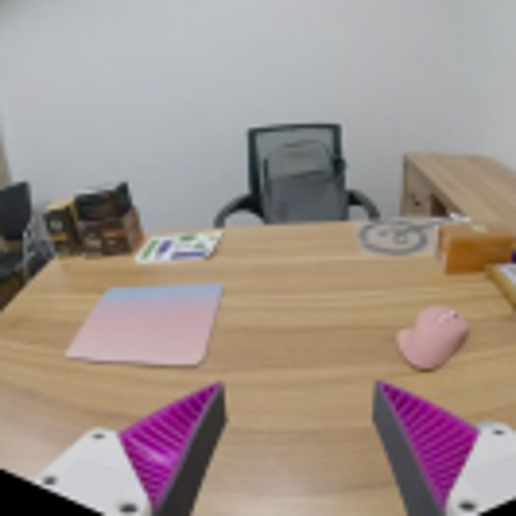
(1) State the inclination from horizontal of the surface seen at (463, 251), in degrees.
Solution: 87
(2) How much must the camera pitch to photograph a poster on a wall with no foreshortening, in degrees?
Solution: 29
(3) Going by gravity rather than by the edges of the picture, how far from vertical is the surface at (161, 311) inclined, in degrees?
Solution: 88
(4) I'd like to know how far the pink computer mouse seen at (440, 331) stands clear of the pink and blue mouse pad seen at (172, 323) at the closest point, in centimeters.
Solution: 28.0
